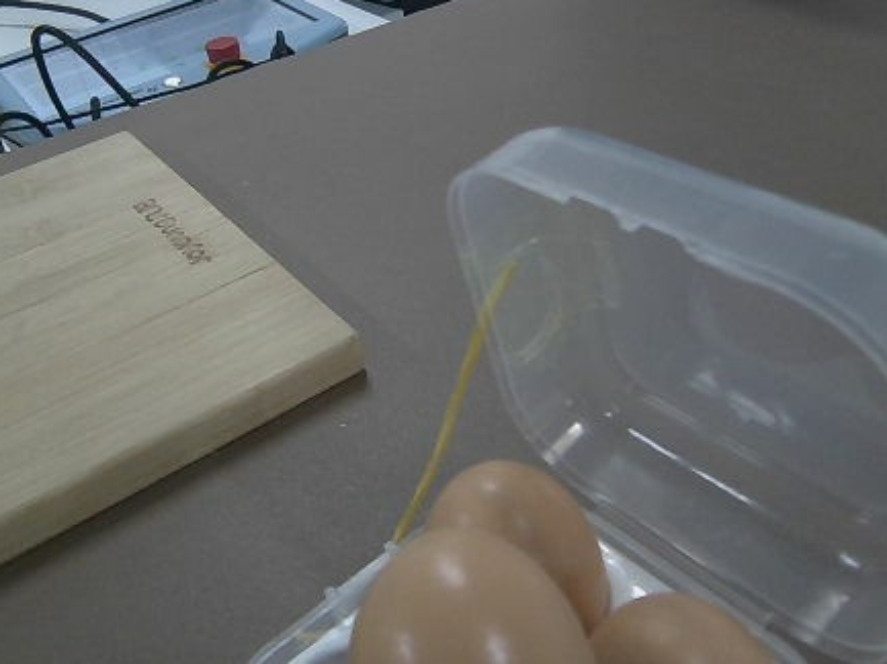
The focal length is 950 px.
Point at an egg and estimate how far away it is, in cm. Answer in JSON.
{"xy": [470, 644], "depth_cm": 14.1}
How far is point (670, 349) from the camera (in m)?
0.315
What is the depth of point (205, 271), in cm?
38.8
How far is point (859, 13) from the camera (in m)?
0.569
